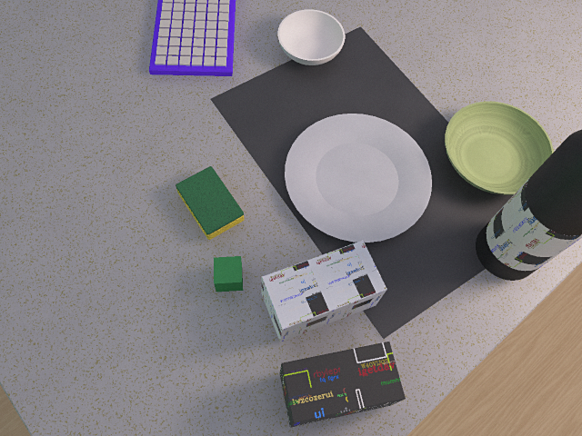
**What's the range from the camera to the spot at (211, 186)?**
733 mm

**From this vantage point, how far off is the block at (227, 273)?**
669 mm

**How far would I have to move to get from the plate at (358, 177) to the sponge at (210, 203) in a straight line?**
218 mm

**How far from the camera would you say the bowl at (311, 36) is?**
882 mm

